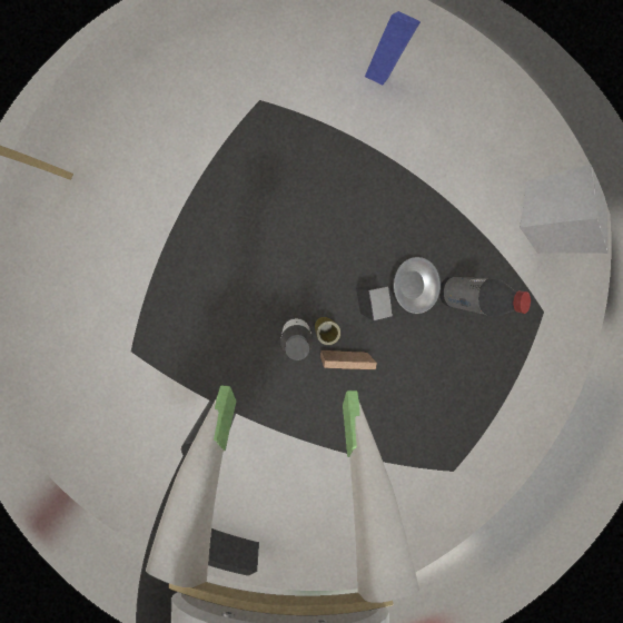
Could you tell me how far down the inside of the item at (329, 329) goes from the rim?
4.7 centimetres

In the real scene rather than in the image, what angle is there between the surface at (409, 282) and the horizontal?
0°

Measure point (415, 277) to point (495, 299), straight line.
15.5 centimetres

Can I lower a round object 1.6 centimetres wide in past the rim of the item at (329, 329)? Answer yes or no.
Yes

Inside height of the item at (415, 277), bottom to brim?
2.2 centimetres

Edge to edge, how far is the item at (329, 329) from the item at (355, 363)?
2.6 centimetres

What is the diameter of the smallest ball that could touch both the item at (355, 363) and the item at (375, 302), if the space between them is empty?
6.9 centimetres

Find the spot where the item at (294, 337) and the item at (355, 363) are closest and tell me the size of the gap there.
3.3 centimetres

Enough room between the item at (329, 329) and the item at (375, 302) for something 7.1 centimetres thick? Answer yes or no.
No

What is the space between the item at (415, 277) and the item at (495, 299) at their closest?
1.7 centimetres

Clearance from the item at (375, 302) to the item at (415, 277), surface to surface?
2.8 centimetres

